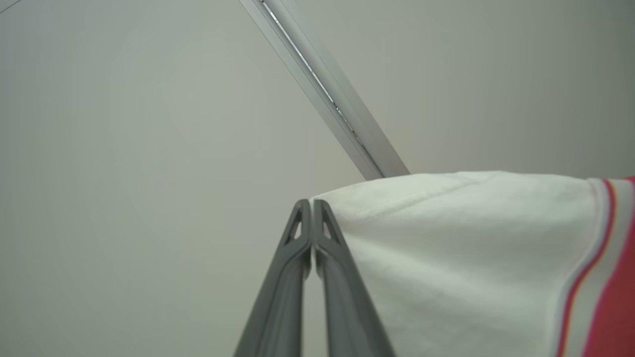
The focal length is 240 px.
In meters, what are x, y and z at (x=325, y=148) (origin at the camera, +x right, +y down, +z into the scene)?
(0.013, -0.067, 0.404)

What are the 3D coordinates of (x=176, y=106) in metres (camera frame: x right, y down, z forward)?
(-0.213, -0.125, 0.361)

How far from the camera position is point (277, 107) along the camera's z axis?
391 mm

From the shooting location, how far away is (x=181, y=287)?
36.4cm

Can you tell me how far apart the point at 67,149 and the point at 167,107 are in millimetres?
154

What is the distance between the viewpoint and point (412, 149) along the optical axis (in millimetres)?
427

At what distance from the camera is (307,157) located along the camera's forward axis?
402 mm

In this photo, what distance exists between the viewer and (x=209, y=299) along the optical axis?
0.372 metres

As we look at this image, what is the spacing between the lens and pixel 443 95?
0.436 metres

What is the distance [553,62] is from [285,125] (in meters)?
0.564

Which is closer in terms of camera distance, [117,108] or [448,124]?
[117,108]

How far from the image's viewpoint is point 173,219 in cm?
36.1

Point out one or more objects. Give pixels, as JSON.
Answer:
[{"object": "pale metal rail", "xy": [327, 94]}]

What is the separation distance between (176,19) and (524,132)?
2.155 ft

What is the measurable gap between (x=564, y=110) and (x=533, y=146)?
114 millimetres

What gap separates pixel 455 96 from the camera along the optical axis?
0.440m

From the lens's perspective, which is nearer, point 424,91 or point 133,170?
point 133,170

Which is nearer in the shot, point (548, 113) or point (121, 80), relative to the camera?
point (121, 80)
